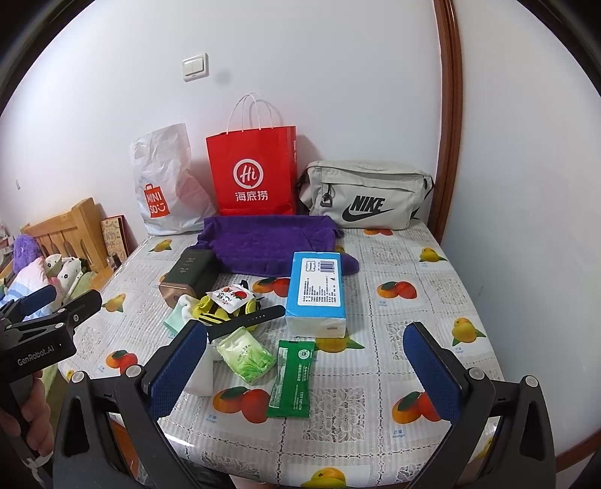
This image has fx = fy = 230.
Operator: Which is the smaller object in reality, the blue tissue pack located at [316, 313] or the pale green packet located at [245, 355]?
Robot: the pale green packet
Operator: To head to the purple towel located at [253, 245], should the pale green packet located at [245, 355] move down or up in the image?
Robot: up
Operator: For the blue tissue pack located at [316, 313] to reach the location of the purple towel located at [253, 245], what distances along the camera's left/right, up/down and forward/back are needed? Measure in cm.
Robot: left by 14.5 centimetres, up by 10.8 centimetres and forward by 24.5 centimetres
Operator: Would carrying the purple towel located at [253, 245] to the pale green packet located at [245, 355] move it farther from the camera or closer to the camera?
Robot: closer
